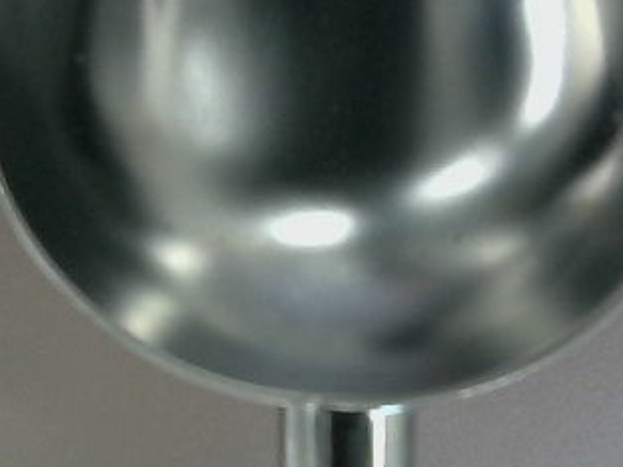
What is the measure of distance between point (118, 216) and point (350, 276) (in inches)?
1.19

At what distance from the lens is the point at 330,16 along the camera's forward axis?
121mm

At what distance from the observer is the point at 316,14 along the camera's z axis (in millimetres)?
121

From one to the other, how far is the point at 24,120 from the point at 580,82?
0.071 meters

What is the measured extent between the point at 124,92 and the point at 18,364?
0.550 ft

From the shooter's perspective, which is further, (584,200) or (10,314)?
(10,314)

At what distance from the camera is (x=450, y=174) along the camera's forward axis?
0.389 ft

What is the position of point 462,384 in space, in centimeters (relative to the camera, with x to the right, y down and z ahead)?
(1.8, 1.8, 11.0)

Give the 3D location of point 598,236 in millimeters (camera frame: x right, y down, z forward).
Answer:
(35, 0, 115)

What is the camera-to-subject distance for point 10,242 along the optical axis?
10.03 inches

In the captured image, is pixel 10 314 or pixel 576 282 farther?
pixel 10 314

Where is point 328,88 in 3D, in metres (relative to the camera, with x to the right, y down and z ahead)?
(0.002, -0.019, 0.120)

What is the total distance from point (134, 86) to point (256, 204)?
0.074 feet

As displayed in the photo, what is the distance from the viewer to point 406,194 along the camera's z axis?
11.8cm

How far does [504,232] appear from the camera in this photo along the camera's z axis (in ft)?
0.385

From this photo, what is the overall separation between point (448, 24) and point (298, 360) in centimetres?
4.7

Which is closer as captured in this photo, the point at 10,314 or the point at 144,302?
the point at 144,302

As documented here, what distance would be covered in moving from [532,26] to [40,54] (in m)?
0.063

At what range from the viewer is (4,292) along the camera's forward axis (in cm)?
25.9

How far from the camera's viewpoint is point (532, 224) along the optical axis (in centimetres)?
11.8

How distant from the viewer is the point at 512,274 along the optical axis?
11.5cm
